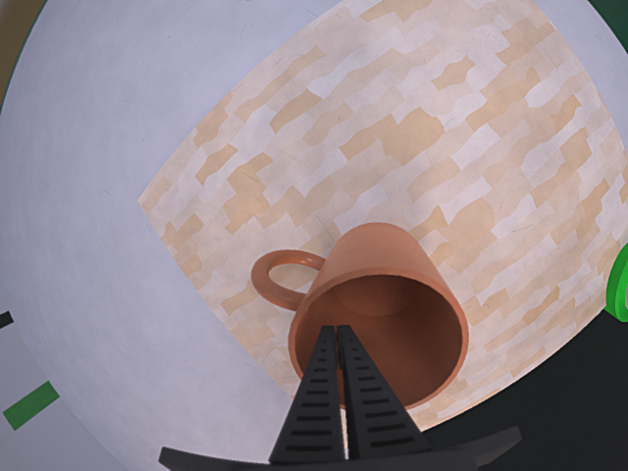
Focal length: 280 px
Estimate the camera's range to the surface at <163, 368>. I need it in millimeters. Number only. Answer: 298
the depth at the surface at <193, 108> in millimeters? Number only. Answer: 218
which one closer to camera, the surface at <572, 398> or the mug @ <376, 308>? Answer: mug @ <376, 308>
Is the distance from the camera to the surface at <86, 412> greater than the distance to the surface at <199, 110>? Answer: Yes
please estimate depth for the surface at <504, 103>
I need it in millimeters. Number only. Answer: 163
